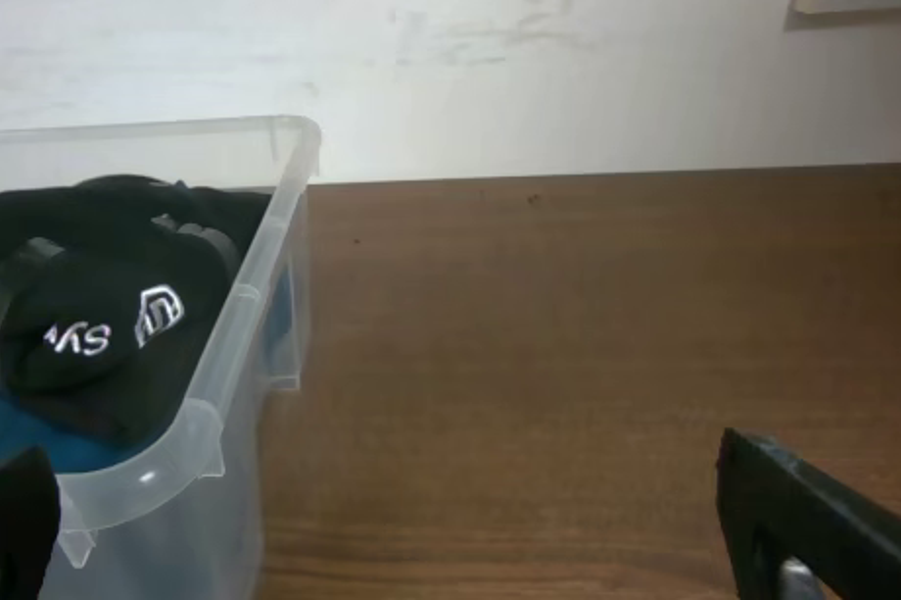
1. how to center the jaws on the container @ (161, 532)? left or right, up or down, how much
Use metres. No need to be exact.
0.06 to the left and 0.09 down
